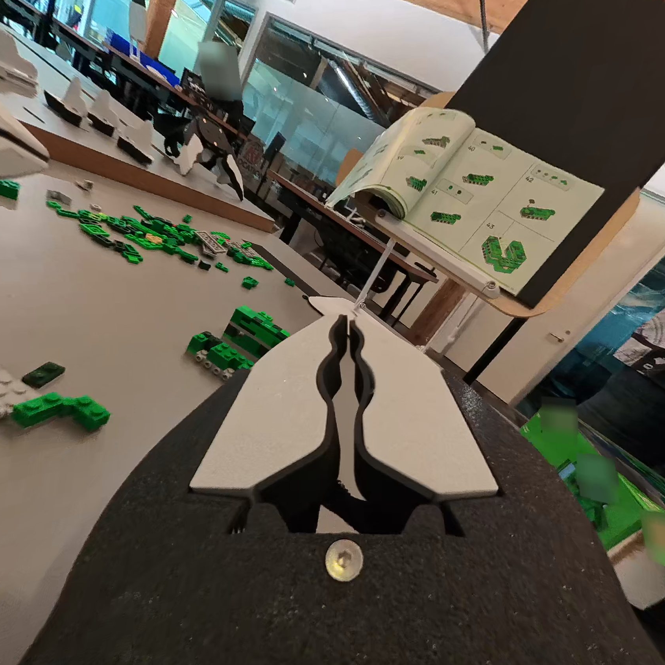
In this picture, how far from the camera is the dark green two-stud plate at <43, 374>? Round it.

16 centimetres

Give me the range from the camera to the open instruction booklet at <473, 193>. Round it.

45 centimetres

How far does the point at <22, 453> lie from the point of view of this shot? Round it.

13 centimetres

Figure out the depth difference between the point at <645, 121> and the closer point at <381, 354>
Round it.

30 centimetres

